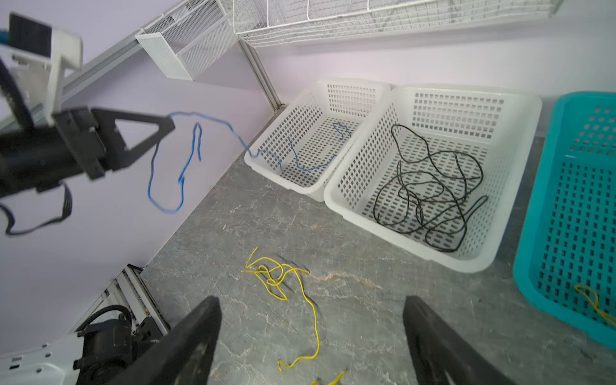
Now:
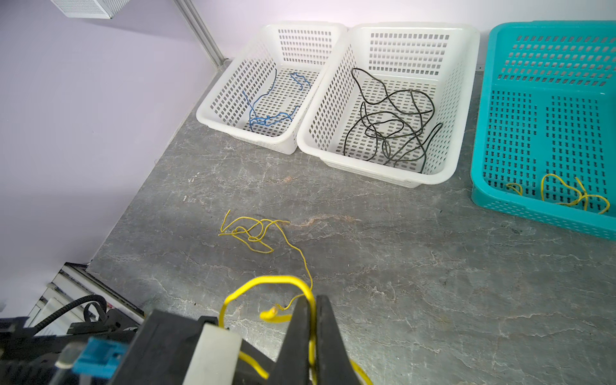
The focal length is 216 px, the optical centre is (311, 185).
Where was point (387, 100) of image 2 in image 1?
[428, 160]
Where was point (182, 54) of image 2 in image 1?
[246, 101]
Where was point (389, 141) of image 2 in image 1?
[425, 204]
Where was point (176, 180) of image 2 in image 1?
[221, 208]
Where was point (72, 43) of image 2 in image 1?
[166, 95]
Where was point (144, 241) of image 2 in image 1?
[185, 260]
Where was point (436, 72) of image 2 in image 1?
[488, 136]
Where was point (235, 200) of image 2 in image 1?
[264, 237]
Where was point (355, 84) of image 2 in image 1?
[394, 141]
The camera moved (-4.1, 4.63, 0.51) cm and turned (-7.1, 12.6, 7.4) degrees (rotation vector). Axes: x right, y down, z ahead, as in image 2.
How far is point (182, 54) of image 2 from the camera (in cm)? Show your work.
In image 1: (246, 101)
Lens distortion: small, but non-square pixels can throw off triangulation
Estimated depth ≈ 69.7 cm
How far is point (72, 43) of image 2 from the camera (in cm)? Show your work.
In image 1: (166, 95)
Lens distortion: small, but non-square pixels can throw off triangulation
Estimated depth ≈ 47.2 cm
